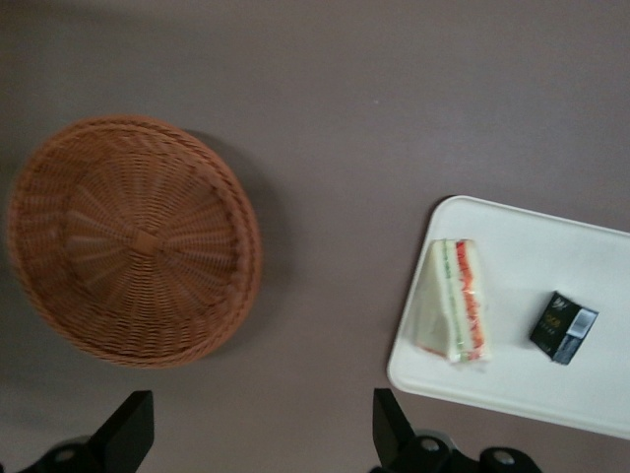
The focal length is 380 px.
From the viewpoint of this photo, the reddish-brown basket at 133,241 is 468mm away.
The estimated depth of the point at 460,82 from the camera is 427mm.
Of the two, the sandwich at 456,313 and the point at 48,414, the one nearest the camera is the sandwich at 456,313.
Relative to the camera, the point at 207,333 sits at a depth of 454mm.
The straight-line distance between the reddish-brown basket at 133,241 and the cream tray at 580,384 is 602mm.
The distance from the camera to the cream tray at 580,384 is 497mm.
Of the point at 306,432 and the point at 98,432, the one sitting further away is the point at 306,432.
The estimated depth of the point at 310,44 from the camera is 425mm.
